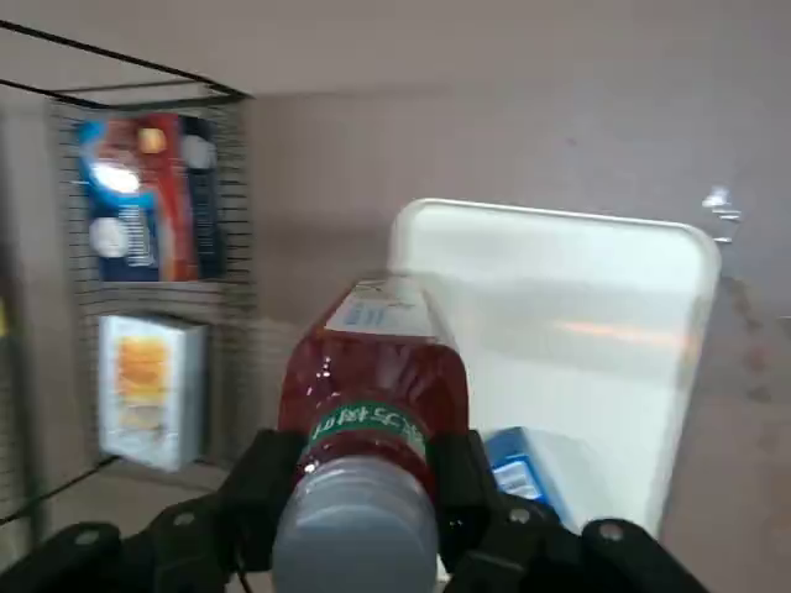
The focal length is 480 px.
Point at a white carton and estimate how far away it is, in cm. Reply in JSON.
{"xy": [152, 391], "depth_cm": 49.6}
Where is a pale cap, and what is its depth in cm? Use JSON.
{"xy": [356, 531], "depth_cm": 9.6}
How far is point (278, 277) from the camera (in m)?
0.491
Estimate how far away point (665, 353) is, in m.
0.401
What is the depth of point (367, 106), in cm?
43.8
